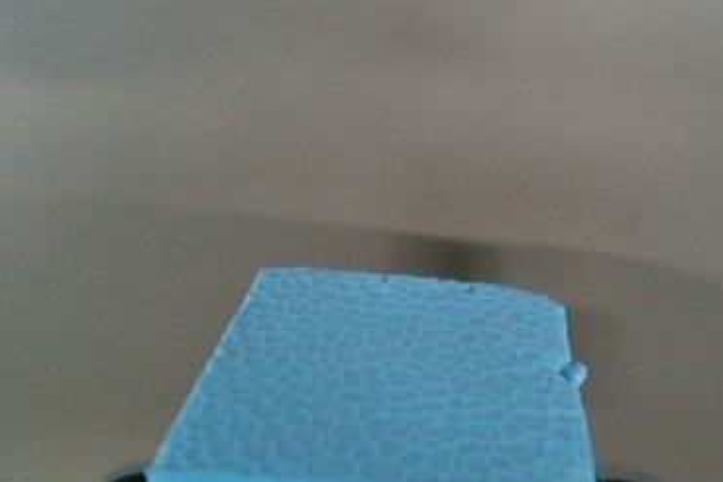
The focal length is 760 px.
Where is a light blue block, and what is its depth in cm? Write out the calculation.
Pixel: (374, 461)
Edges: (160, 449), (590, 449)
Apparent span = 590 − 160 = 430 px
Actual span ≈ 5.7 cm
Distance from the camera = focal length × actual span / apparent span = 760 × 5.7 / 430 = 10.1 cm
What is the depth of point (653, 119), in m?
0.157
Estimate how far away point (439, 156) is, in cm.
16.7
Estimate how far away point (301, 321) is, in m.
0.125
